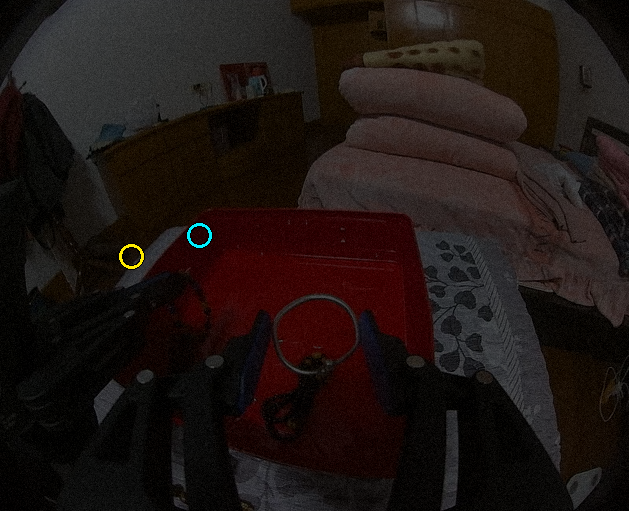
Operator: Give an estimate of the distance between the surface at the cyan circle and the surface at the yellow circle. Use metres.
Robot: 1.418
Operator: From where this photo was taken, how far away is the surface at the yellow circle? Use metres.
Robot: 1.229
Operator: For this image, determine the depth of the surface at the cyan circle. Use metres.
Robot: 0.270
